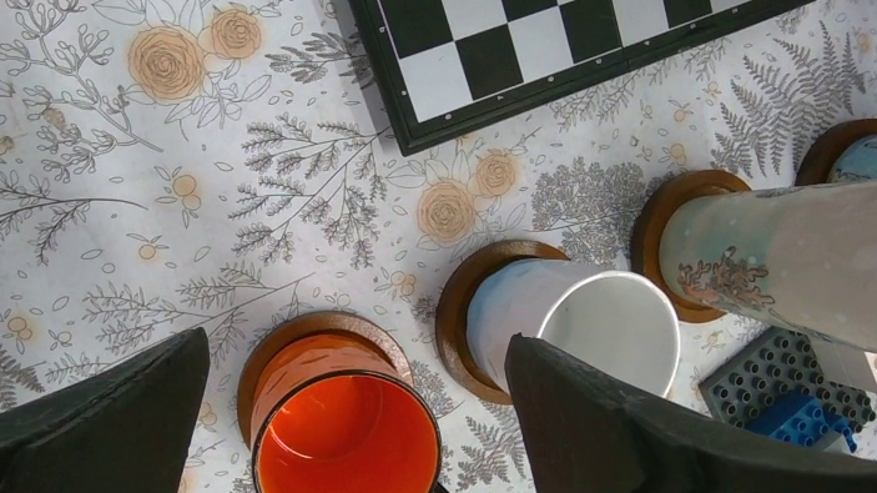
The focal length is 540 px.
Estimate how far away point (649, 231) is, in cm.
36.4
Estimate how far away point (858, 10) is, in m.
0.397
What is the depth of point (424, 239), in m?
0.338
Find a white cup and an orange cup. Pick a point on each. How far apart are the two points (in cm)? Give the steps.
White cup: pixel (596, 311), depth ≈ 32.7 cm
Orange cup: pixel (343, 426), depth ≈ 32.6 cm
Gap across the image ≈ 17.0 cm
Depth gap = 32.7 − 32.6 = 0.1 cm
Distance = √(gap across the image² + depth gap²) = √(17.0² + 0.1²) = 17.0 cm
